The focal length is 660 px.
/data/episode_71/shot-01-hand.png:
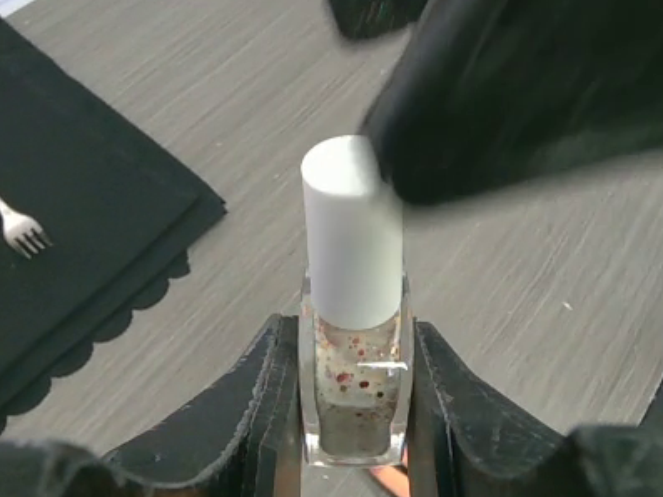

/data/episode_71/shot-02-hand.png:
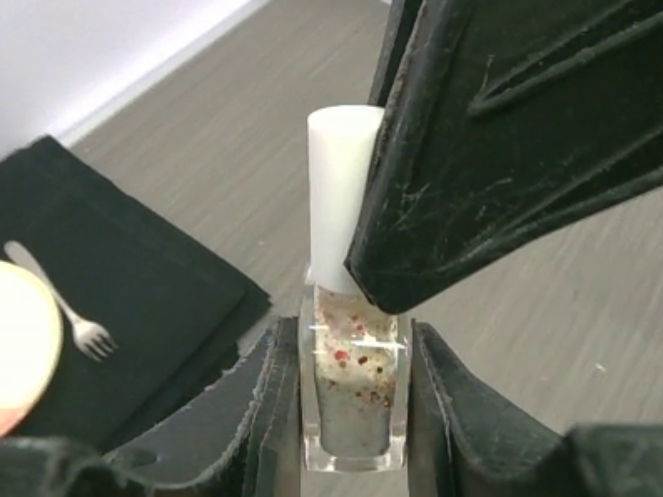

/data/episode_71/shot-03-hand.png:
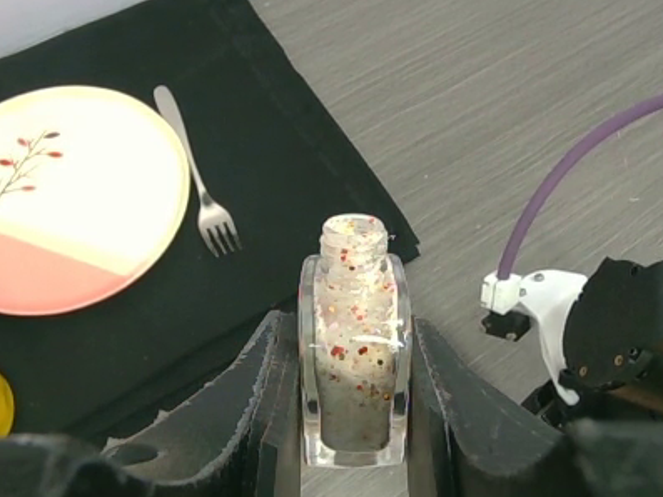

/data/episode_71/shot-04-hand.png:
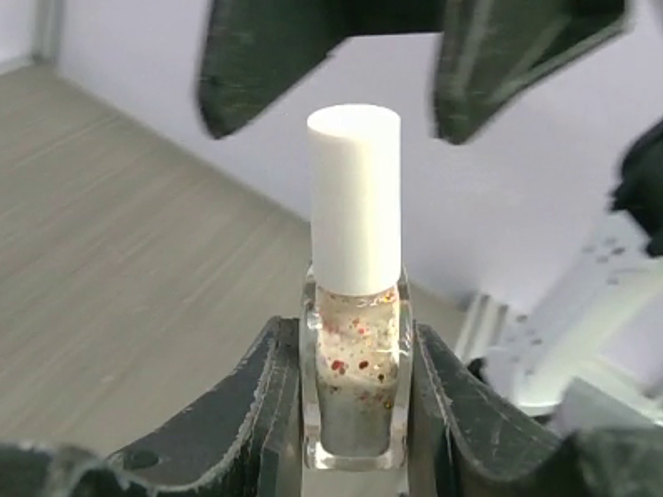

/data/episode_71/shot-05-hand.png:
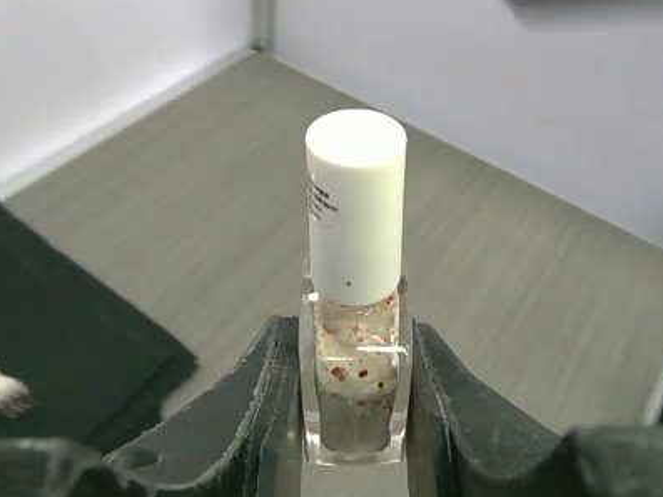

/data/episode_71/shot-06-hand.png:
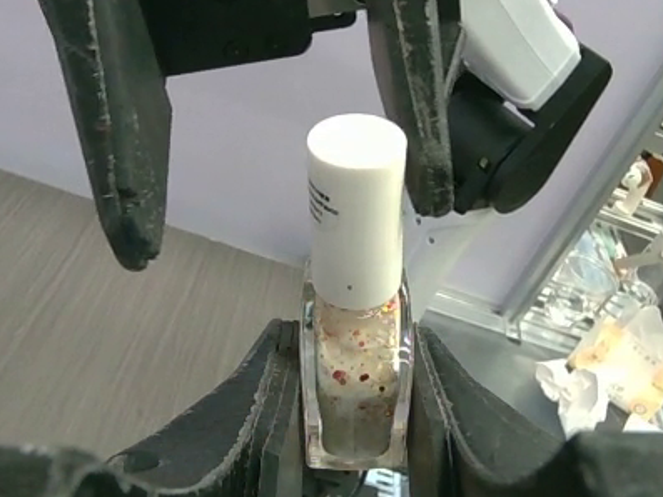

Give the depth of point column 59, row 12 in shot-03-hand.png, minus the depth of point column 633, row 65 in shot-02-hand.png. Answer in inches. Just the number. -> 19.8
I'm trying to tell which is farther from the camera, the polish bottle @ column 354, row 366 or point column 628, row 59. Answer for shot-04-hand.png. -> point column 628, row 59
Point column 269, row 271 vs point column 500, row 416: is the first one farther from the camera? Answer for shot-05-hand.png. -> yep
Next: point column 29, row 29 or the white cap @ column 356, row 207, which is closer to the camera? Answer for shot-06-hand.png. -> white cap @ column 356, row 207
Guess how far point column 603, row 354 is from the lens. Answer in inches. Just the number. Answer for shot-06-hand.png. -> 35.0
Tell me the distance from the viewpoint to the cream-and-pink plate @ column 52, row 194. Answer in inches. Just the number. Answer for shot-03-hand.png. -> 21.0
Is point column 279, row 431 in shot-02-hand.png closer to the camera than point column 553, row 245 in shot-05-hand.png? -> yep
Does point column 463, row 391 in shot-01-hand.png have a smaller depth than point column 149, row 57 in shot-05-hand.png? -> yep
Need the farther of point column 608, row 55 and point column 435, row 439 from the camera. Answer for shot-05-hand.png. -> point column 608, row 55
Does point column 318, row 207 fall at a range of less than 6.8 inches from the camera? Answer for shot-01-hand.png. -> yep
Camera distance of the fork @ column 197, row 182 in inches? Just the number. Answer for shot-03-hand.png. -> 21.3
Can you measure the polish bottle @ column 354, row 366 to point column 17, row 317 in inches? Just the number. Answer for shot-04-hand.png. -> 23.2
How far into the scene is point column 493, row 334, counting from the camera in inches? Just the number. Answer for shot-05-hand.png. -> 26.8
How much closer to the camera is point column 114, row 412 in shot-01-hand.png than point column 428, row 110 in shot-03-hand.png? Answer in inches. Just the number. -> 4.2
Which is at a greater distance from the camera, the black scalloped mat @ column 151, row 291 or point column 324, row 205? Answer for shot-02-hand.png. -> black scalloped mat @ column 151, row 291
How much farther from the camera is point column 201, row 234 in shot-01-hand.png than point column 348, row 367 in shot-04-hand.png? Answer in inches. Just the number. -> 17.2
